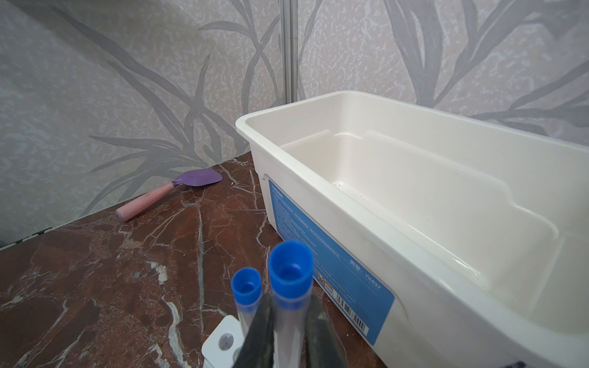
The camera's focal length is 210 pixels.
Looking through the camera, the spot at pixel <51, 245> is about 350 mm away.
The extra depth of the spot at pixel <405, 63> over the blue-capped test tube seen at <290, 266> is 337 mm.
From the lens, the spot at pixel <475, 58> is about 334 mm away.
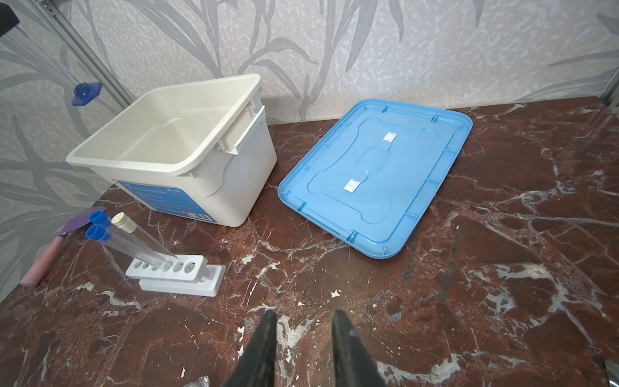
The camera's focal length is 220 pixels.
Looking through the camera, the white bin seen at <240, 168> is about 374 mm away.
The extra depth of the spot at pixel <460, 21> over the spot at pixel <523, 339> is 167 mm.
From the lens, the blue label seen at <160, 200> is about 406 mm away.
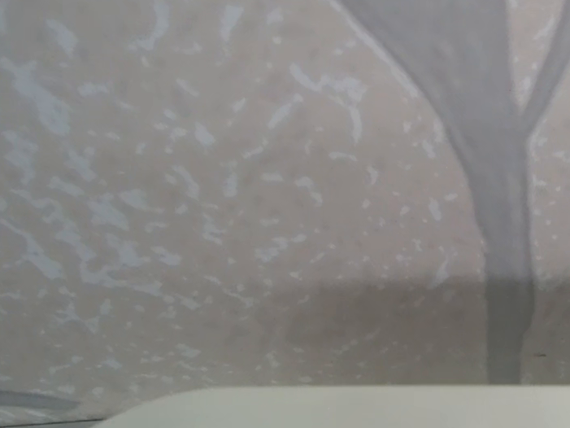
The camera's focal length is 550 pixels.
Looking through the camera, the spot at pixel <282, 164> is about 235 mm away.
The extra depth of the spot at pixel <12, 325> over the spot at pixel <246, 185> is 76 mm.
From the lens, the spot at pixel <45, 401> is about 359 mm away.
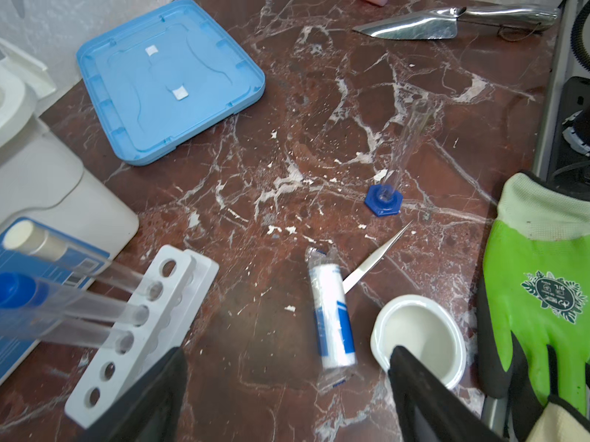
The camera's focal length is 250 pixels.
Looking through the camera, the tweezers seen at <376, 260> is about 262 mm away.
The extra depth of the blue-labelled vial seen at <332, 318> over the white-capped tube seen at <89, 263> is 61 mm.
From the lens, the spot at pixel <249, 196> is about 317 mm away.
